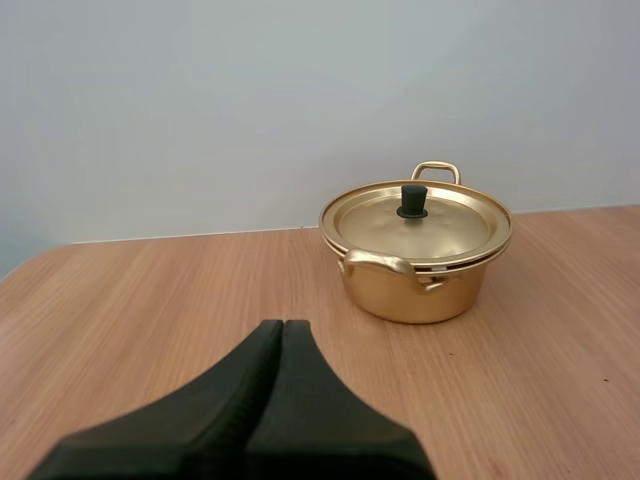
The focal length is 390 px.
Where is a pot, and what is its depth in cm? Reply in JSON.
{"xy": [415, 262], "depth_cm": 28.8}
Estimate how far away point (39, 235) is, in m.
0.492
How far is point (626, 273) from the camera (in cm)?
38.6
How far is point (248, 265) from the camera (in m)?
0.437
